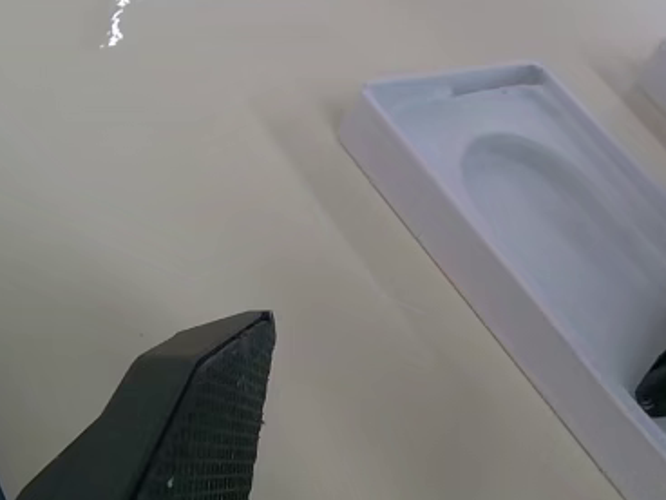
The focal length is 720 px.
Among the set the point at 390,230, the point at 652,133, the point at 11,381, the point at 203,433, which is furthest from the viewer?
the point at 652,133

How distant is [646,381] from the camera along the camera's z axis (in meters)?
0.189

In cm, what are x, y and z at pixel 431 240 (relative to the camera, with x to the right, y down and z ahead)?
(2.9, -0.3, 20.7)

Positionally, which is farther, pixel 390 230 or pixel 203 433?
pixel 390 230

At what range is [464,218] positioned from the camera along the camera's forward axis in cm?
19.7

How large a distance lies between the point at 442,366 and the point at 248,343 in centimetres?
10.1

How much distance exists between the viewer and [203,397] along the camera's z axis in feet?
0.251

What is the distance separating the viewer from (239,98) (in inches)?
8.86

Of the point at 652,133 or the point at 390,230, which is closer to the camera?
the point at 390,230

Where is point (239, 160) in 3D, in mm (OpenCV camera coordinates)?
(-25, -25, 207)

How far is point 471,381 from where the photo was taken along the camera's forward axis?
0.185 meters

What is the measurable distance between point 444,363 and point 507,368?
20mm

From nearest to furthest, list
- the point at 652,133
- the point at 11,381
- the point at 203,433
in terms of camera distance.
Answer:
the point at 203,433 → the point at 11,381 → the point at 652,133

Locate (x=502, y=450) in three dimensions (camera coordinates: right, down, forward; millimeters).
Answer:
(43, 50, 174)

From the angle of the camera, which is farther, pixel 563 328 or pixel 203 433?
pixel 563 328

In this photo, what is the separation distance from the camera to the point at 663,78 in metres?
0.332

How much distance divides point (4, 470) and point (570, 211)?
0.612 ft

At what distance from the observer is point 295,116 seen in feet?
0.748

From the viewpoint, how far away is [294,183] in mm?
208

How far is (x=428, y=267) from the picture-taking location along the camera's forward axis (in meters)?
0.205

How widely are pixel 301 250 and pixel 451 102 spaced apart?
93 mm

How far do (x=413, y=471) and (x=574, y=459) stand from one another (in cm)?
5.0

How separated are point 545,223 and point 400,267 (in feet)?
0.206
